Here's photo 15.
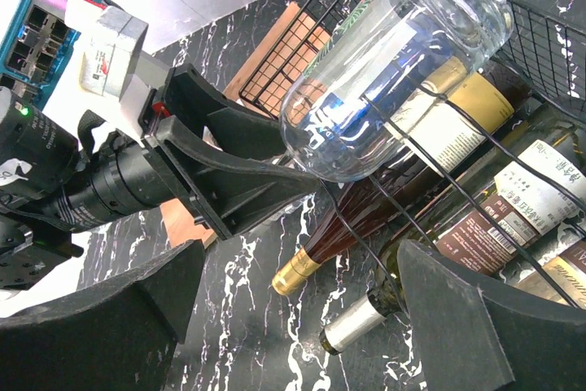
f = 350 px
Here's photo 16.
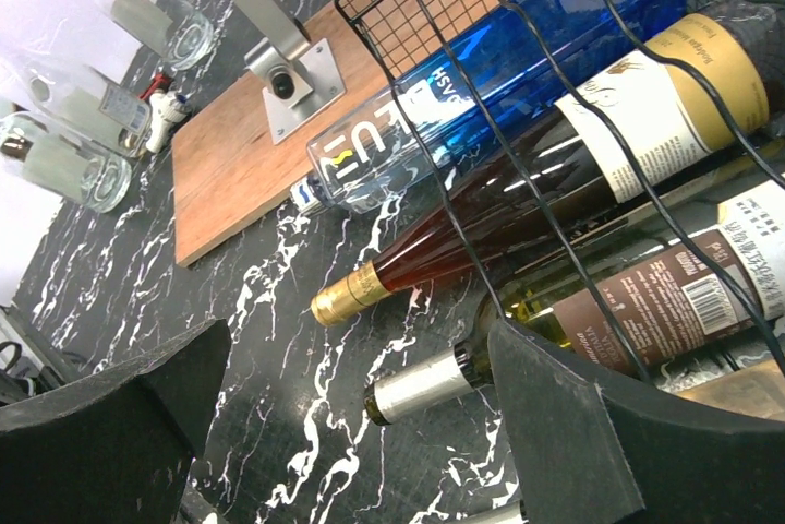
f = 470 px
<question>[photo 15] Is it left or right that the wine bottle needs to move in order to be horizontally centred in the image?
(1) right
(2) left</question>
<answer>(2) left</answer>
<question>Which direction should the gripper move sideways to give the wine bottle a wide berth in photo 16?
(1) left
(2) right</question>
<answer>(1) left</answer>
